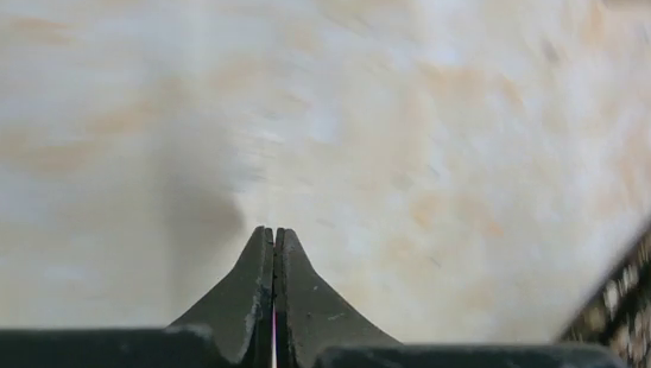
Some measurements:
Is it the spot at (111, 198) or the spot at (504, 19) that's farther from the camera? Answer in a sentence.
I'd go with the spot at (504, 19).
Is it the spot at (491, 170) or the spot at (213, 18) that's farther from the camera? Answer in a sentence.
I'd go with the spot at (491, 170).
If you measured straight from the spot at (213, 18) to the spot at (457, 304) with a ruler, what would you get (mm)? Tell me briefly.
~146mm
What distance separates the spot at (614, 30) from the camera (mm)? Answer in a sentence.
The spot at (614, 30) sits about 234mm away.
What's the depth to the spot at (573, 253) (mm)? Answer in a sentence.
I'd say 243mm.
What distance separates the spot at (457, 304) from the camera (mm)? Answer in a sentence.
That's 214mm.
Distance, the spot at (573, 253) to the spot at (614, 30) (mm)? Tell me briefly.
About 100mm.
